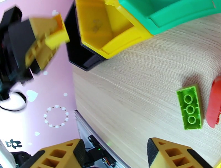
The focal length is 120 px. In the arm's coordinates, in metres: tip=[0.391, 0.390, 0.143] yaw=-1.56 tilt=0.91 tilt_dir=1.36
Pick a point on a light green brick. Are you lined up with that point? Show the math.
Light green brick: at (190, 108)
Where the gripper would land if lowered vertically: (179, 101)
Offset right in the picture ≈ 0.027 m
Offset up in the picture ≈ 0.004 m
Picture right, in the arm's axes = (cos(yaw), sin(yaw)) = (cos(-1.56), sin(-1.56)) = (0.011, -1.000)
Picture up, in the arm's axes = (-sin(yaw), cos(yaw)) = (1.000, 0.011)
Move = offset right × picture right + offset up × picture up = 0.027 × (0.011, -1.000) + 0.004 × (1.000, 0.011) = (0.004, -0.027) m
New position = tip + move = (0.391, 0.390) + (0.004, -0.027) = (0.395, 0.363) m
Distance to move = √(0.004² + (-0.027)²) = 0.027 m
Lined up (within 0.02 m)? 0.027 ≥ 0.02, so no
